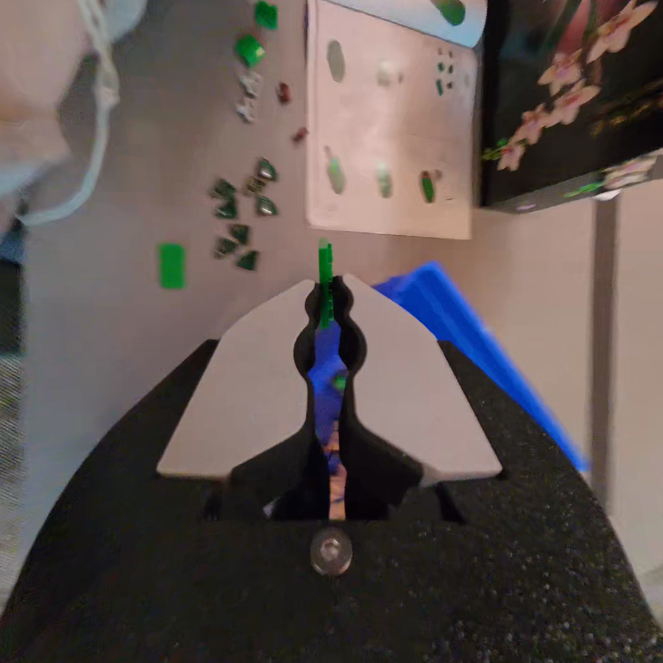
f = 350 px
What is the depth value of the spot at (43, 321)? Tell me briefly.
The depth of the spot at (43, 321) is 0.237 m.
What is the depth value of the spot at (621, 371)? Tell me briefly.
The depth of the spot at (621, 371) is 0.462 m.
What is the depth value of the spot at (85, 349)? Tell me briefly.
The depth of the spot at (85, 349) is 0.247 m.
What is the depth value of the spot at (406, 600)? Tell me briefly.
The depth of the spot at (406, 600) is 0.047 m.
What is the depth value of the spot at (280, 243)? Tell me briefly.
The depth of the spot at (280, 243) is 0.289 m.
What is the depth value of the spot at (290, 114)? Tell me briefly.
The depth of the spot at (290, 114) is 0.282 m.
